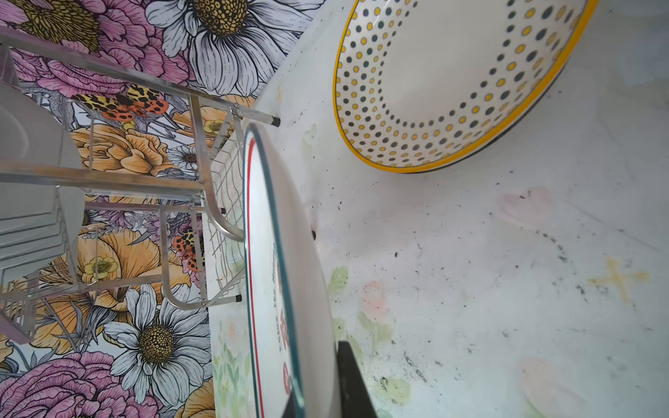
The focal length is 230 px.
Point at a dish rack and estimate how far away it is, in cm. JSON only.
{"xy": [210, 198], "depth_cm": 29.1}
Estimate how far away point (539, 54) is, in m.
0.15
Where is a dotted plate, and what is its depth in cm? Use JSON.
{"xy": [470, 71], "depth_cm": 19.1}
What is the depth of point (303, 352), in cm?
6.3
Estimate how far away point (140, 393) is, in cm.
63.7
